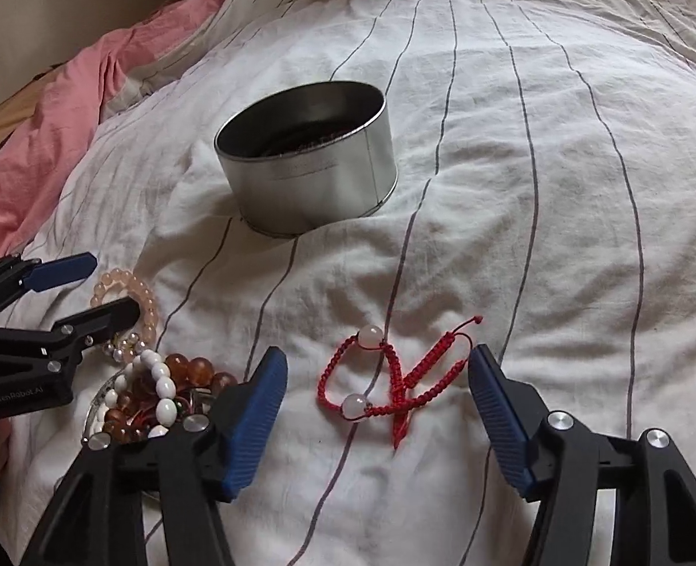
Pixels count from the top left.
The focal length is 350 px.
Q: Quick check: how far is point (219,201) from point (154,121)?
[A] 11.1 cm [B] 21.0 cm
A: [B]
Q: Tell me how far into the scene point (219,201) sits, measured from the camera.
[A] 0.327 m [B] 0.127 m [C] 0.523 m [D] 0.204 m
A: [D]
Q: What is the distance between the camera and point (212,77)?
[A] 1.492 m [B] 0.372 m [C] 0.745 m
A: [B]
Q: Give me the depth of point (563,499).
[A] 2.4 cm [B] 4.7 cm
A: [B]
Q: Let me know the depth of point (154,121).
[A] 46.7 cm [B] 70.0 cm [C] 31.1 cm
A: [C]
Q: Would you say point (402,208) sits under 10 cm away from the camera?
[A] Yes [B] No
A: [B]
